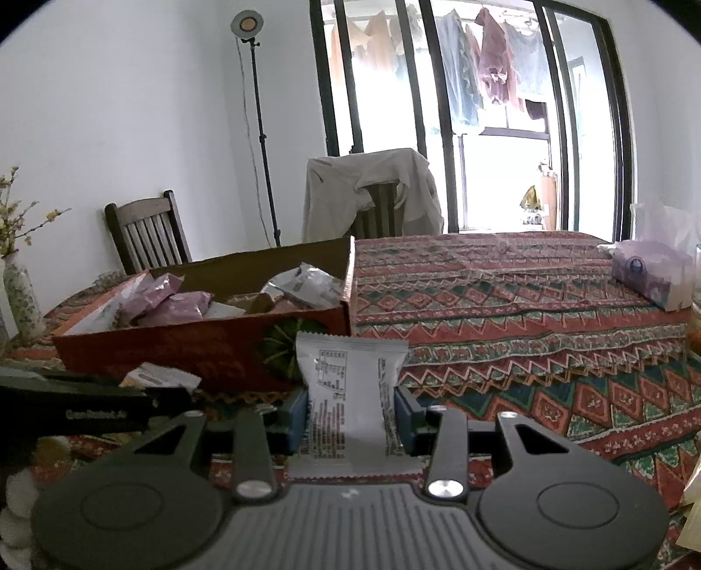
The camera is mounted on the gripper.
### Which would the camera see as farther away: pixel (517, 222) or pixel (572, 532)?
When pixel (517, 222) and pixel (572, 532) are compared by camera distance, the farther is pixel (517, 222).

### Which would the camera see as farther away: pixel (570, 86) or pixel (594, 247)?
When pixel (570, 86) and pixel (594, 247) are compared by camera distance, the farther is pixel (570, 86).

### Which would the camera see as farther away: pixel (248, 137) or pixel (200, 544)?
When pixel (248, 137) and pixel (200, 544) are compared by camera distance, the farther is pixel (248, 137).

